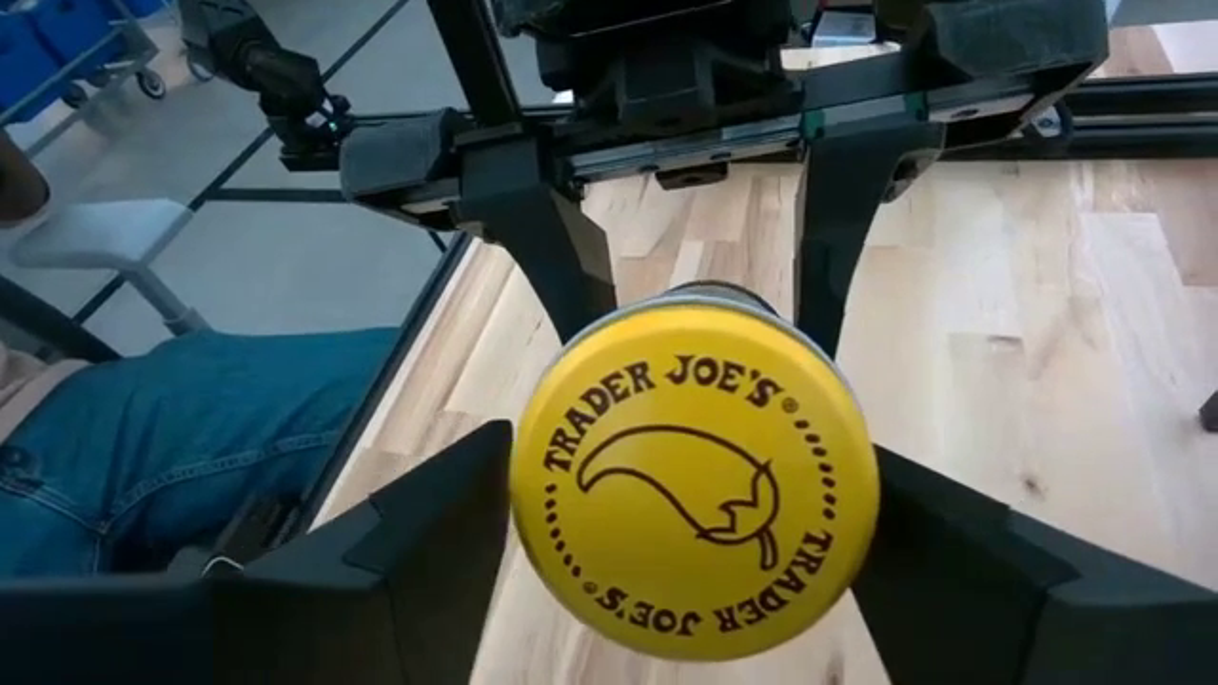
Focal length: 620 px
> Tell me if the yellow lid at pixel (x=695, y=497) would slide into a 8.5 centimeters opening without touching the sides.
yes
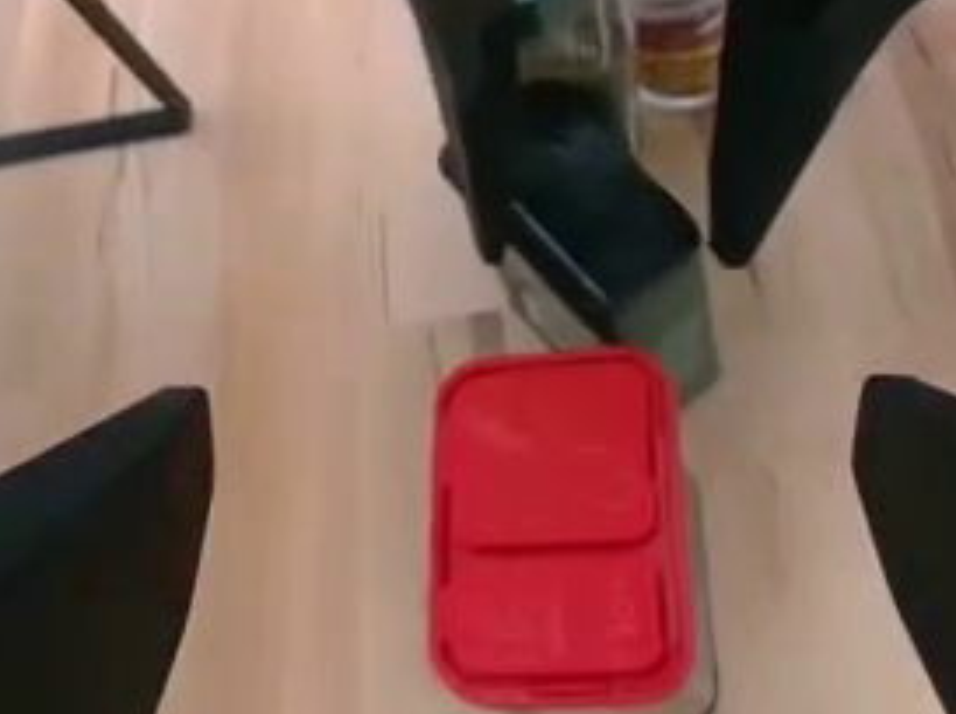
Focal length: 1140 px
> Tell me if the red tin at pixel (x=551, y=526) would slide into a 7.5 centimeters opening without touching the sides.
yes
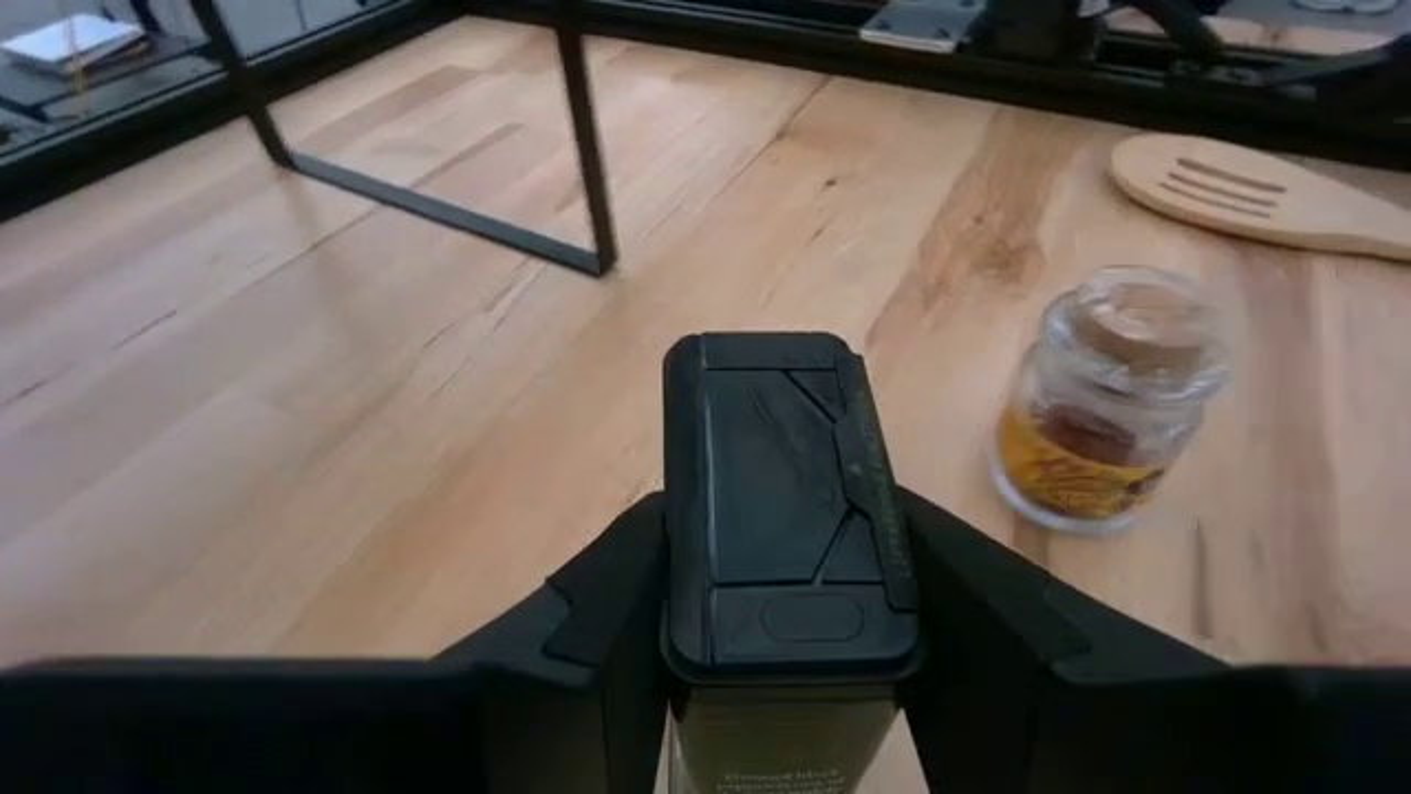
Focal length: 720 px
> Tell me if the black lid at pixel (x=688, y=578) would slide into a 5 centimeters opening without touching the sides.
yes
